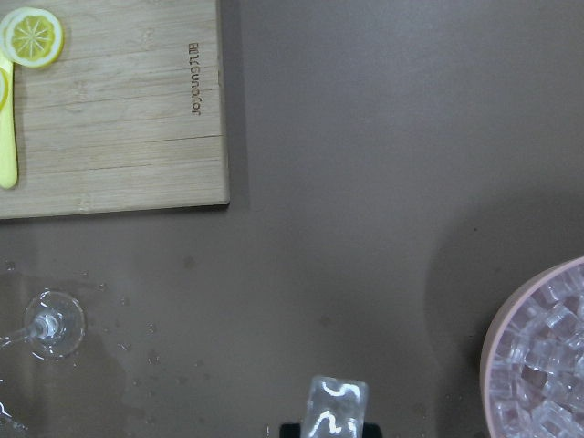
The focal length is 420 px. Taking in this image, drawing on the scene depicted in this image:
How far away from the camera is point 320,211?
0.401 meters

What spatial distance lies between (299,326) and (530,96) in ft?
0.975

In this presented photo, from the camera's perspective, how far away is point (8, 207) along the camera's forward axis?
42.8 centimetres

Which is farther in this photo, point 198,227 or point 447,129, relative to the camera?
point 198,227

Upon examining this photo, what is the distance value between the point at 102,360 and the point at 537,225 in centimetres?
43.6

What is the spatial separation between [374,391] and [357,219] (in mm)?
160

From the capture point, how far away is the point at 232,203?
413mm

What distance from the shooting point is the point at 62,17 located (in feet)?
1.393

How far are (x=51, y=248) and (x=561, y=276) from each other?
18.37 inches

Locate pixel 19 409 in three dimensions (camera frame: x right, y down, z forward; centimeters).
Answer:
(-28.5, 20.0, 43.8)

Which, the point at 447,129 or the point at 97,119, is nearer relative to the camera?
the point at 447,129

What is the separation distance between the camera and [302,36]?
16.07 inches

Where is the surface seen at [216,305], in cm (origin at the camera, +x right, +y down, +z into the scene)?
(-7.5, 8.6, 41.2)

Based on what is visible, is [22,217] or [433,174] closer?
[433,174]

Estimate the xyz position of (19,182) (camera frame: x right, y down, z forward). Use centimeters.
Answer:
(-27.7, -3.6, 42.6)

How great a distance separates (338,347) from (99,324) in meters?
0.241

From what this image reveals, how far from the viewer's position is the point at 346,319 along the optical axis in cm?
39.5

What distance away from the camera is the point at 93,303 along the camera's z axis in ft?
1.411

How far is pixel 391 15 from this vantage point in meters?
0.397

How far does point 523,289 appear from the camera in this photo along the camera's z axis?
0.301 metres

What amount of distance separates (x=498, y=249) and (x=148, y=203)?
1.077 feet
